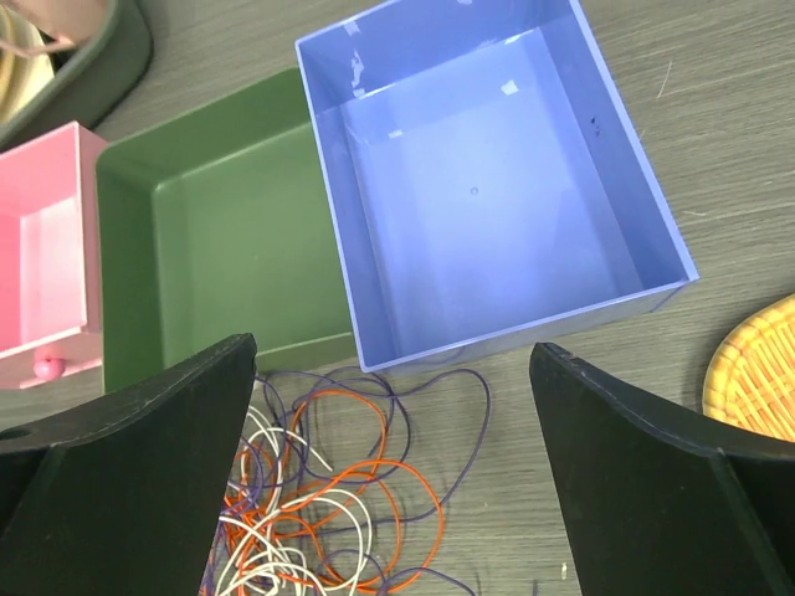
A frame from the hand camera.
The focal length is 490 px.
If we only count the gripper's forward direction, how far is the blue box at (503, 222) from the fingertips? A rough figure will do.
approximately 0.16 m
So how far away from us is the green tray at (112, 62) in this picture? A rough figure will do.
approximately 0.42 m
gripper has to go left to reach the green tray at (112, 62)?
yes
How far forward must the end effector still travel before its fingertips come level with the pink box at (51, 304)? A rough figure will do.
approximately 0.18 m
